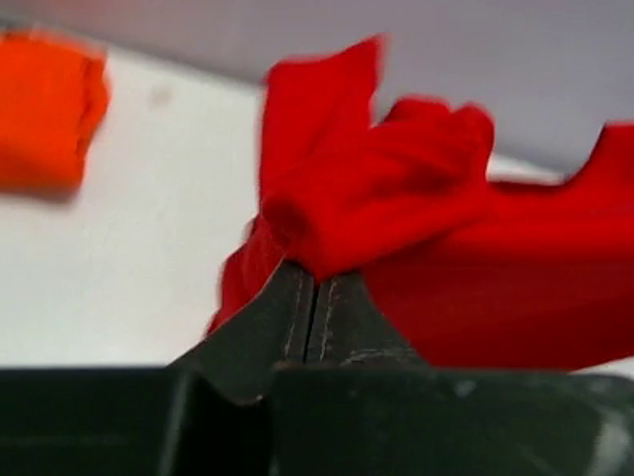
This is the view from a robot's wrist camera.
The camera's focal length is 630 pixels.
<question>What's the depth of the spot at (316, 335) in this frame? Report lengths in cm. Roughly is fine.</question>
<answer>9 cm</answer>
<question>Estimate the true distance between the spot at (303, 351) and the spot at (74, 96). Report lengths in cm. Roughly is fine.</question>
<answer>61 cm</answer>
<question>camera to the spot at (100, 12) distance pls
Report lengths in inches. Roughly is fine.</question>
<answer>27 in</answer>
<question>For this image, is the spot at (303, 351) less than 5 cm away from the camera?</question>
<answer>Nope</answer>
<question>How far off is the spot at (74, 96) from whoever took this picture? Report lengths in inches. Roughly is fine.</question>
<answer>25 in</answer>
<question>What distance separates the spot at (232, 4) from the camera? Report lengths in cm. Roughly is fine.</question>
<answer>68 cm</answer>
